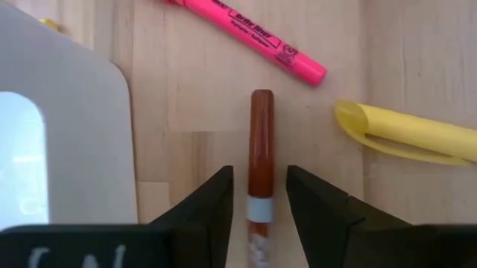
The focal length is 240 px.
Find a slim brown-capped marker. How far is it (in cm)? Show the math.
Location: (261, 145)
Edges: (248, 178), (273, 179)
Span in the image = sqrt((273 - 248)^2 + (179 - 178)^2) = 25 px
True span ≈ 1.1 cm
Distance from the camera = focal length * true span / span in the image = 240 * 1.1 / 25 = 10.6 cm
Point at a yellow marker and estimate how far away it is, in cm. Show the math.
Location: (406, 134)
Edges: (400, 156), (410, 115)
Span in the image = sqrt((410 - 400)^2 + (156 - 115)^2) = 42 px
True span ≈ 1.7 cm
Distance from the camera = focal length * true span / span in the image = 240 * 1.7 / 42 = 9.7 cm
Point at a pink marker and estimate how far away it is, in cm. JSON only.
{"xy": [250, 33], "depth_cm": 10.4}
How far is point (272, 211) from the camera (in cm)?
10.3
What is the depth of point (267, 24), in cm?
10.8
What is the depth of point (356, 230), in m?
0.055
